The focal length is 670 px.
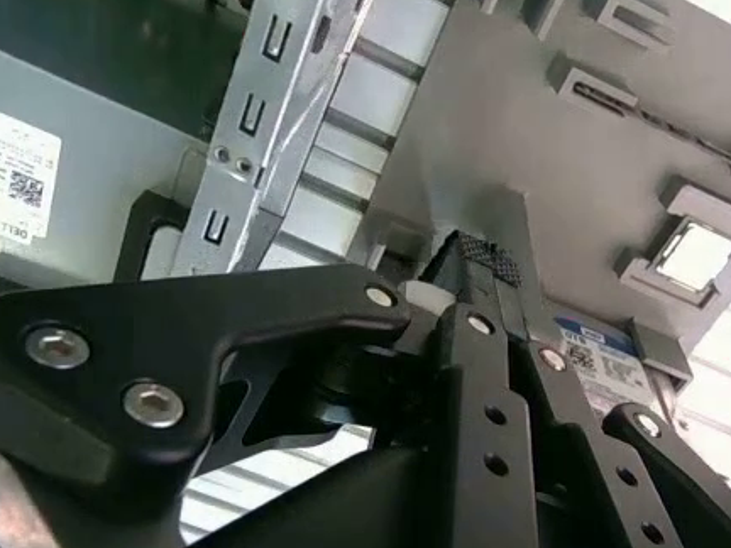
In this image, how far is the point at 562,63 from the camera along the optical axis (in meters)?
0.323

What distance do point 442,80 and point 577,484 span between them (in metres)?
0.278

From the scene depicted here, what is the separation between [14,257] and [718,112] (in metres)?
0.318

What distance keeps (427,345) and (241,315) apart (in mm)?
38

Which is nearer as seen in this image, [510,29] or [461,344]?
[461,344]

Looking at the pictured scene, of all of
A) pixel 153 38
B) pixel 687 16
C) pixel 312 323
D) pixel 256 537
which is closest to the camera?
pixel 256 537

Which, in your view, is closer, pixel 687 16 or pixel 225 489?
pixel 687 16

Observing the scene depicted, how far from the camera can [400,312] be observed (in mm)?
119

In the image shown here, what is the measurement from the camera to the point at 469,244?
0.166m

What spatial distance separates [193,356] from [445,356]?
1.63 inches

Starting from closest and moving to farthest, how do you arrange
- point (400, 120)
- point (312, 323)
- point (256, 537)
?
point (256, 537) → point (312, 323) → point (400, 120)

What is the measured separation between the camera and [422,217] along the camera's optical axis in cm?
37.8

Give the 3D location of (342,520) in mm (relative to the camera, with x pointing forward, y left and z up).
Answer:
(76, 3, -28)

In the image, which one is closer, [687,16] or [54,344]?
[54,344]

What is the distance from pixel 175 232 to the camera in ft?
0.698

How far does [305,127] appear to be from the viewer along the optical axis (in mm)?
356

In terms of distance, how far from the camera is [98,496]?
0.072 metres

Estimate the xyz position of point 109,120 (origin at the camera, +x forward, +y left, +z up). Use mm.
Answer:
(210, 76, 45)

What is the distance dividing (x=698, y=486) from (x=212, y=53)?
0.240 metres

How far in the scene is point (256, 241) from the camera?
34.9 centimetres

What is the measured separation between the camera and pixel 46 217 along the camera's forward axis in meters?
0.228

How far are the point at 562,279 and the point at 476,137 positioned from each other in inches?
3.86

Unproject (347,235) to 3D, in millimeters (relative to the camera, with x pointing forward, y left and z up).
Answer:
(396, 10, 22)
